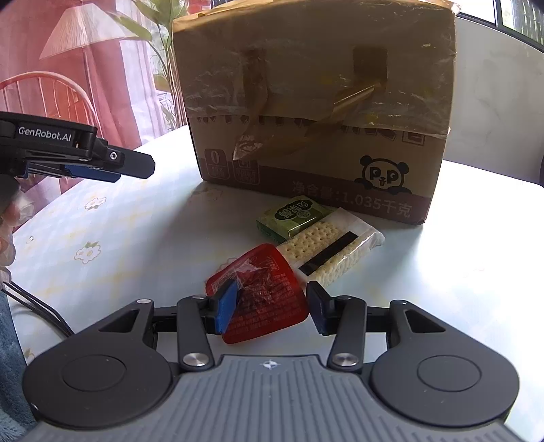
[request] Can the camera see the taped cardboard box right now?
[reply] Yes.
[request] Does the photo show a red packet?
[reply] Yes.
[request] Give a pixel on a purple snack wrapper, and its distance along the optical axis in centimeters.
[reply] I'd need a view that shows the purple snack wrapper, and this one doesn't.
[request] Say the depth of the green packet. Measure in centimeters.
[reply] 23.4 centimeters.
